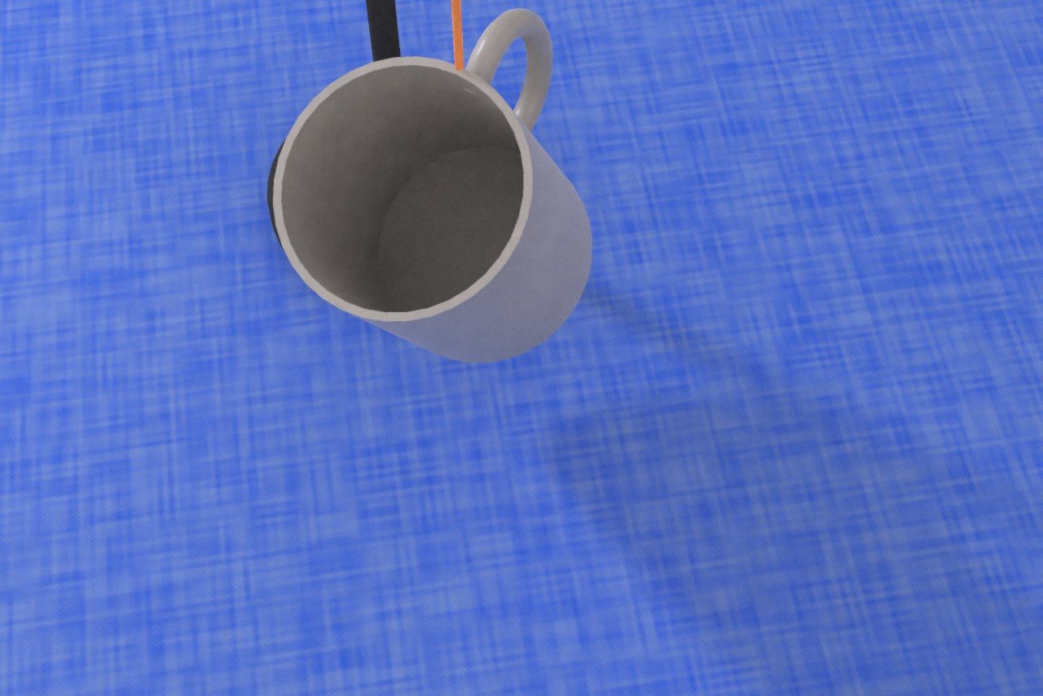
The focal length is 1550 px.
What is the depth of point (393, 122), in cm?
57.2
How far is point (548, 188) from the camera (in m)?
0.53
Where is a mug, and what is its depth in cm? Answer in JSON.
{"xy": [437, 201], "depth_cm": 62.4}
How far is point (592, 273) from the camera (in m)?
0.69
